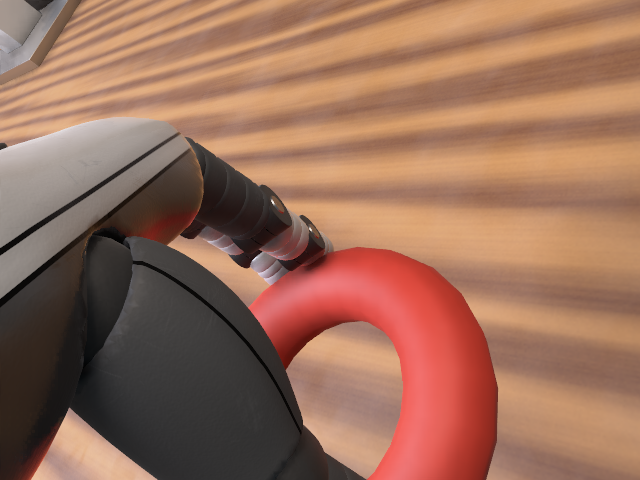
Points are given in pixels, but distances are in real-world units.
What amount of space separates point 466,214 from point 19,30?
140.0 centimetres

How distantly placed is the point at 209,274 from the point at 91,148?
0.100 ft

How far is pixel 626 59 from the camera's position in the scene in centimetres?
32.3

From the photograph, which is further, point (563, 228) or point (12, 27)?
point (12, 27)

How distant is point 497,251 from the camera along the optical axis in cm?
31.4

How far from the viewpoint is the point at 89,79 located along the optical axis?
0.971 m

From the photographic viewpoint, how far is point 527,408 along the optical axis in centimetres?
26.4

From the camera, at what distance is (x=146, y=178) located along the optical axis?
0.105m

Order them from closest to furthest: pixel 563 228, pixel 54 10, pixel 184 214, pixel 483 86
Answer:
pixel 184 214, pixel 563 228, pixel 483 86, pixel 54 10

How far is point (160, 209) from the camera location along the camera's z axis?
107 mm

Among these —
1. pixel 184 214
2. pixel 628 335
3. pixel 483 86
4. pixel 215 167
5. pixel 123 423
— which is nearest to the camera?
pixel 123 423

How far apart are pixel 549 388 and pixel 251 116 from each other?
394mm

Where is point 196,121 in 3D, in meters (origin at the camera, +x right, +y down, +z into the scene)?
(-0.137, -0.132, 0.631)

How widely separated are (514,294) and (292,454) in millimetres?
227

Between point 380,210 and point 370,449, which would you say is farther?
point 380,210

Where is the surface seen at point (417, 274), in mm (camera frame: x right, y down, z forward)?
(30, 10, 173)

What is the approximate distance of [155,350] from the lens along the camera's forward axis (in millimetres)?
81

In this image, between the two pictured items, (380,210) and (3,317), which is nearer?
(3,317)

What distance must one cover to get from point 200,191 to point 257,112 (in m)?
0.450

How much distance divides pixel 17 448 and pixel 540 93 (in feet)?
1.151

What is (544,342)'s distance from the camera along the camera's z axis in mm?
274

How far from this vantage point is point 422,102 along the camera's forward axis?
413 mm

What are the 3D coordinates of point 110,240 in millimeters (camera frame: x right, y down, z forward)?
(-33, 0, 88)
